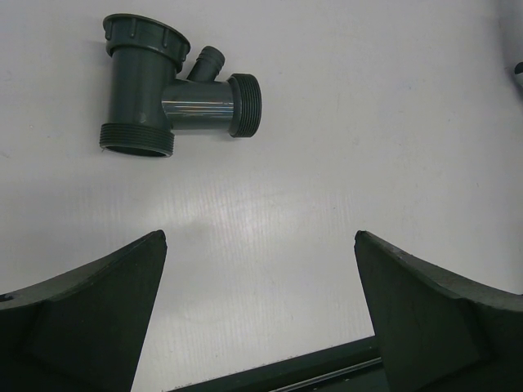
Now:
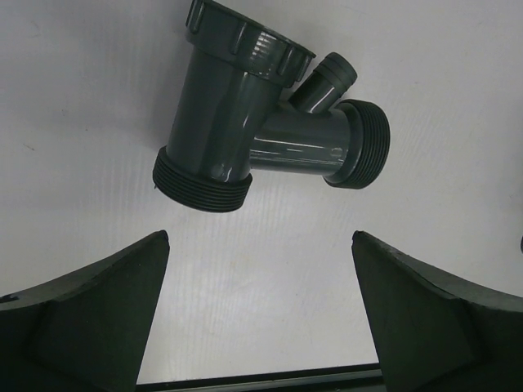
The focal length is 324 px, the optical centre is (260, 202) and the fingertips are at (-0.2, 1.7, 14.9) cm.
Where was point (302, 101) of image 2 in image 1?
[194, 78]
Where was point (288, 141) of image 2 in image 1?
[190, 101]
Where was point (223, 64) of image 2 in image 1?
[130, 49]
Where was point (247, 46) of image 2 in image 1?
[139, 31]
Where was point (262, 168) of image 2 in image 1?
[178, 125]
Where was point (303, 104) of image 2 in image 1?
[195, 79]
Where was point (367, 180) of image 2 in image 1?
[252, 127]
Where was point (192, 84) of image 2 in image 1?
[116, 71]
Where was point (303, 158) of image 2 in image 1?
[203, 112]
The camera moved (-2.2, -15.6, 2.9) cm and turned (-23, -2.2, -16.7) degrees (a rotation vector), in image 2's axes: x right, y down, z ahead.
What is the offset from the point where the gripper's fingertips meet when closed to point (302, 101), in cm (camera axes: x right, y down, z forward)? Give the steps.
Same point in image 1: (194, 78)
Lens distortion: small
With the camera's turn undone = (194, 78) rotated by (23, 2.2, 16.7) degrees = (261, -125)
Parallax in y = -125 - 101 = -226 px
Pixels from centre = -125 - 202 = -327 px
Depth = (focal length · move down - pixels from centre · move ahead) / parallax = (324 · (-15.6) - (-327) · 2.9) / (-226) = (-5054.4 - (-948.3)) / (-226) = -4106.1 / (-226) = 18.2 cm
Right of the camera = (x - centre x) · depth / focal length = (302 - 260) · 18.2 / 324 = 2.4 cm
Down from the camera = (y - centre y) · depth / focal length = (101 - 202) · 18.2 / 324 = -5.7 cm
From the fingertips = (right, down, depth) - fingertips = (2.4, -5.7, 18.2) - (-0.2, 1.7, 14.9) = (2.6, -7.4, 3.3) cm
Between the fingers? no
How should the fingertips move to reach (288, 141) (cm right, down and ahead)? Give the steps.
Same point in image 1: (190, 101)
Lens distortion: small
With the camera's turn undone = (190, 101) rotated by (23, 2.2, 16.7) degrees = (249, -90)
Parallax in y = -90 - 141 = -231 px
Pixels from centre = -90 - 202 = -292 px
Depth = (focal length · move down - pixels from centre · move ahead) / parallax = (324 · (-15.6) - (-292) · 2.9) / (-231) = (-5054.4 - (-846.8)) / (-231) = -4207.6 / (-231) = 18.2 cm
Right of the camera = (x - centre x) · depth / focal length = (288 - 260) · 18.2 / 324 = 1.6 cm
Down from the camera = (y - centre y) · depth / focal length = (141 - 202) · 18.2 / 324 = -3.4 cm
From the fingertips = (right, down, depth) - fingertips = (1.6, -3.4, 18.2) - (-0.2, 1.7, 14.9) = (1.8, -5.1, 3.3) cm
Between the fingers? no
